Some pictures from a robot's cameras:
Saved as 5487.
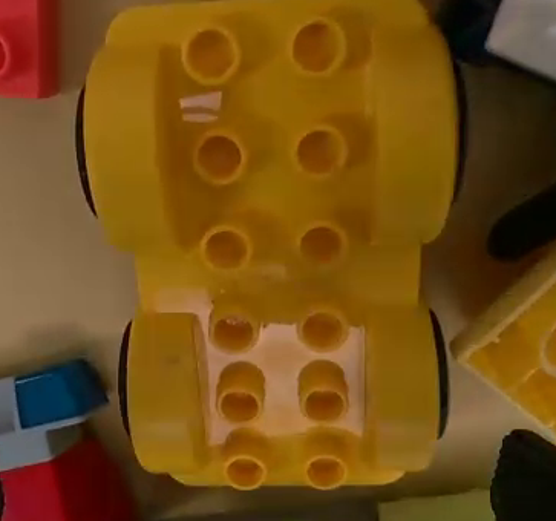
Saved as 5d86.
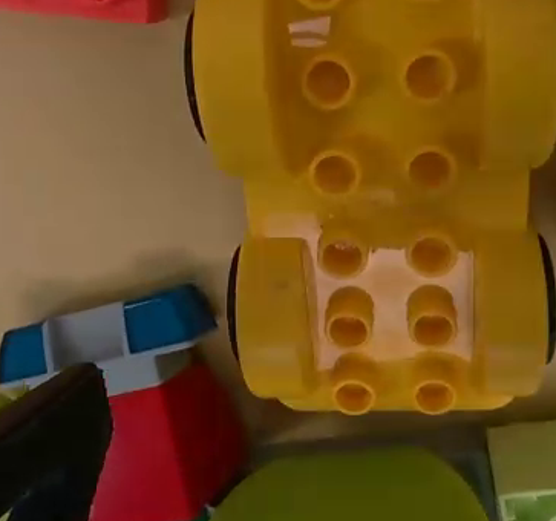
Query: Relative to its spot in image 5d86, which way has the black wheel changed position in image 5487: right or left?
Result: Left.
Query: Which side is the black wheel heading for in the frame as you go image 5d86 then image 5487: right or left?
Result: Left.
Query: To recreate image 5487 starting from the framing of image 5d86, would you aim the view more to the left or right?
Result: Right.
